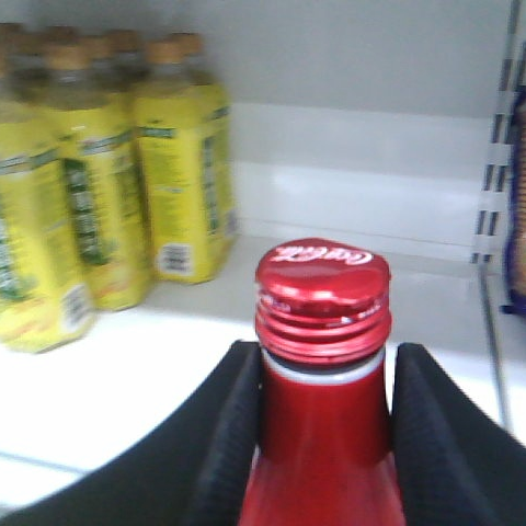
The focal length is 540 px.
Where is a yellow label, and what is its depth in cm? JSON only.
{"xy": [41, 301], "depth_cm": 39.1}
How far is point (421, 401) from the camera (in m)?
0.090
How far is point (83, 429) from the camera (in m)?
0.346
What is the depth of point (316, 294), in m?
0.093
